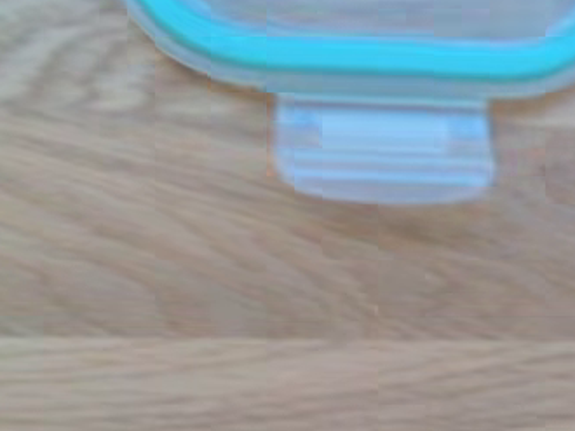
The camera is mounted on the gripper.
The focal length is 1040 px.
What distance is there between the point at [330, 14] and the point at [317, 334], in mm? Roughly 76 millimetres in a straight line.
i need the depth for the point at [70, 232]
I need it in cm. The camera is 24.7 centimetres from the point at [70, 232].
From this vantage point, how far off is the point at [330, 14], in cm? Roughly 25.0 centimetres from the viewpoint.
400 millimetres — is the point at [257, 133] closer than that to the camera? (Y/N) Y
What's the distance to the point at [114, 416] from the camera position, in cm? 24.3 centimetres, roughly.
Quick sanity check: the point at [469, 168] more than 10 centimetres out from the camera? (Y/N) Y
